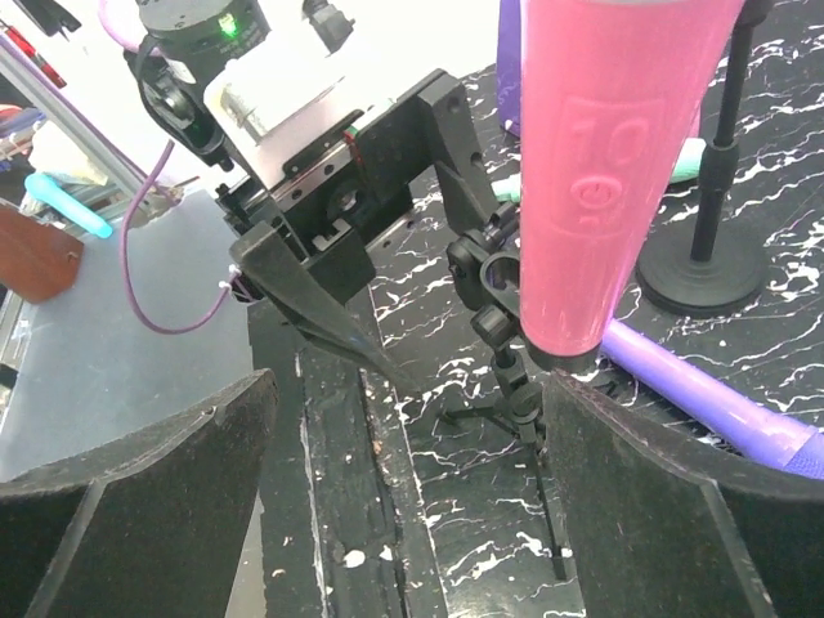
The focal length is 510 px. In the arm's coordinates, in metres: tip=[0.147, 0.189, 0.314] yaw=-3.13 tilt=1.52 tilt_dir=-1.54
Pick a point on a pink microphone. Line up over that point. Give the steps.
Pink microphone: at (619, 71)
Where the gripper would land: (531, 573)
Error right in the image ≈ 0.062 m
Error up in the image ≈ 0.010 m
Image right, in the arm's axes = (cos(yaw), sin(yaw)) = (cos(-3.13), sin(-3.13)) = (-1.000, -0.012)
Image up, in the arm's axes = (-sin(yaw), cos(yaw)) = (0.012, -1.000)
Move = error right * image right + error up * image up = 0.062 * (-1.000, -0.012) + 0.010 * (0.012, -1.000) = (-0.062, -0.011) m
Target = tip + move = (0.147, 0.189) + (-0.062, -0.011) = (0.085, 0.178) m
Distance to move = sqrt((-0.062)^2 + (-0.011)^2) = 0.063 m
Already lined up (within 0.02 m)? 0.063 >= 0.02, so no
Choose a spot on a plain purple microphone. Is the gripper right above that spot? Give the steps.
Plain purple microphone: at (777, 440)
Where the gripper would land: (531, 573)
Error right in the image ≈ 0.178 m
Error up in the image ≈ 0.061 m
Image right, in the arm's axes = (cos(yaw), sin(yaw)) = (cos(-3.13), sin(-3.13)) = (-1.000, -0.012)
Image up, in the arm's axes = (-sin(yaw), cos(yaw)) = (0.012, -1.000)
Move = error right * image right + error up * image up = 0.178 * (-1.000, -0.012) + 0.061 * (0.012, -1.000) = (-0.177, -0.063) m
Target = tip + move = (0.147, 0.189) + (-0.177, -0.063) = (-0.030, 0.126) m
Distance to move = sqrt((-0.177)^2 + (-0.063)^2) = 0.188 m
Lined up (within 0.02 m)? 0.188 >= 0.02, so no
